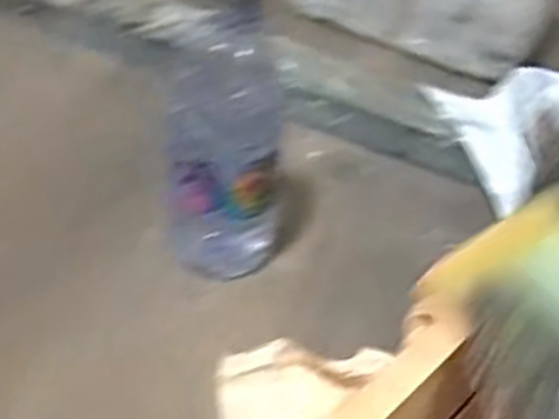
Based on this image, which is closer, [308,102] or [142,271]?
[142,271]

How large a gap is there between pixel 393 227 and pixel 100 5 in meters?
0.310

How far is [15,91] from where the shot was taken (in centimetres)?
71.2

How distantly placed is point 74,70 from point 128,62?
43mm

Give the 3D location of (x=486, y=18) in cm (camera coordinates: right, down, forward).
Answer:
(17.4, -15.7, 76.5)

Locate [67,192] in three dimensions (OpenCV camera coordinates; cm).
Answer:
(-14.3, -0.9, 63.8)

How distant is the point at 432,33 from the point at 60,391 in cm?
46.7

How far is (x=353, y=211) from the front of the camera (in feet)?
2.136

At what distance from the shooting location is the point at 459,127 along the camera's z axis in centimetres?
68.5

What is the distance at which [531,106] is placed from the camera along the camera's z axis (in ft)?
2.199

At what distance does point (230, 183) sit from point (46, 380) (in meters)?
0.158

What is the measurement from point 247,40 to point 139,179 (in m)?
0.167

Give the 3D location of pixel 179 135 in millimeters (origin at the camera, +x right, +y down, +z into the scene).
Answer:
(-57, -41, 543)

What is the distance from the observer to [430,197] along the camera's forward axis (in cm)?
65.4

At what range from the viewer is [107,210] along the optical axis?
2.057 ft

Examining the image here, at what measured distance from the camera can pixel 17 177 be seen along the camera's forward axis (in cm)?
64.7

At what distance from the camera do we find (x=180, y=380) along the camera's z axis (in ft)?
1.742

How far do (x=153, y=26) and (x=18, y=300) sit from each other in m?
0.275

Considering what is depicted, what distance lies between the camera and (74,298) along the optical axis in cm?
58.1
